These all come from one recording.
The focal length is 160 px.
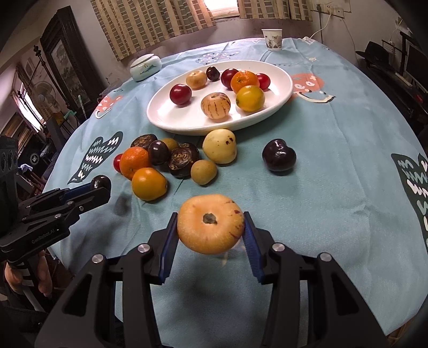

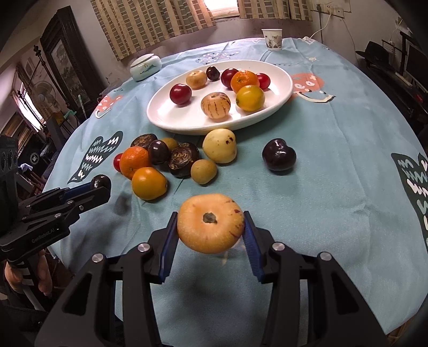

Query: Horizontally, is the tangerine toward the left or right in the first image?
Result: Left
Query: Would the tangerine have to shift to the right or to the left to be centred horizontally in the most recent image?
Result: Right
